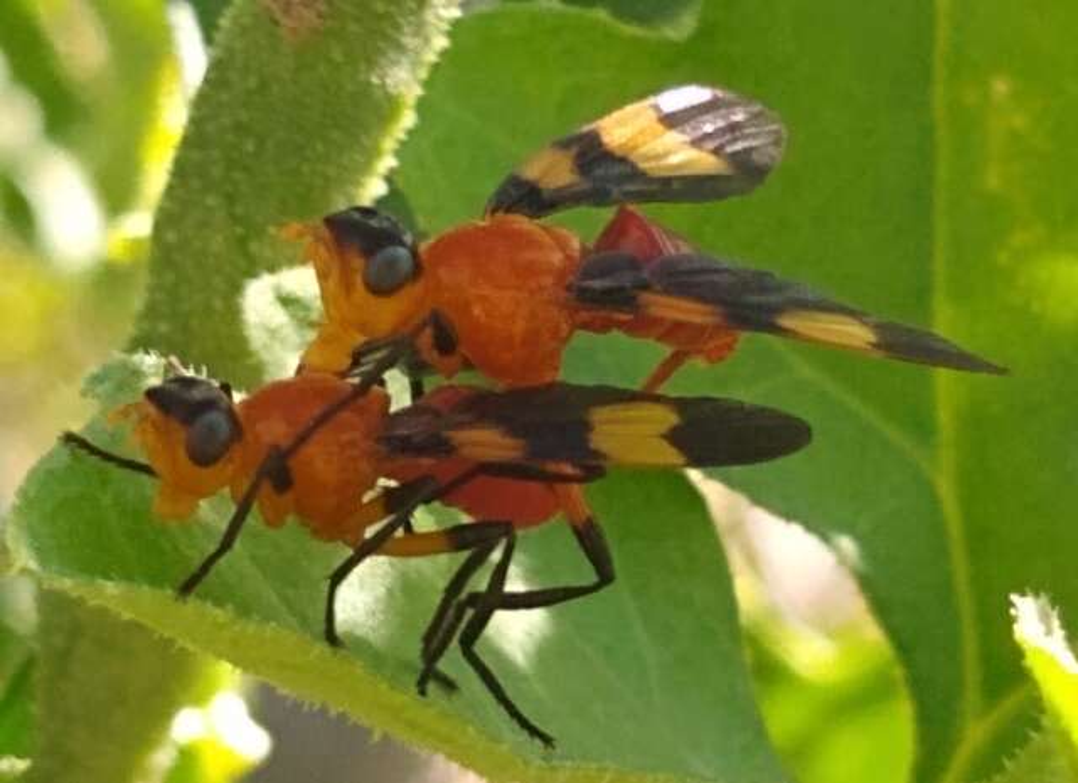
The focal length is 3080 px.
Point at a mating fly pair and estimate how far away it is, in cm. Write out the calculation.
Location: (521, 349)
Opposite edges: (164, 511), (777, 160)
Apparent size = sqrt((777 - 164)**2 + (511 - 160)**2) = 706 px
Actual size ~ 1.3 cm
Distance = focal length * actual size / apparent size = 3080 * 1.3 / 706 = 5.7 cm
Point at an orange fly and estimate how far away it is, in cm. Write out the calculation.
Location: (428, 460)
Opposite edges: (64, 440), (802, 445)
Apparent size = sqrt((802 - 64)**2 + (445 - 440)**2) = 738 px
Actual size ~ 1.3 cm
Distance = focal length * actual size / apparent size = 3080 * 1.3 / 738 = 5.4 cm
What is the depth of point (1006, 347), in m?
0.066
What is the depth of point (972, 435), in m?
0.067
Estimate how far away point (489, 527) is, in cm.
5.8
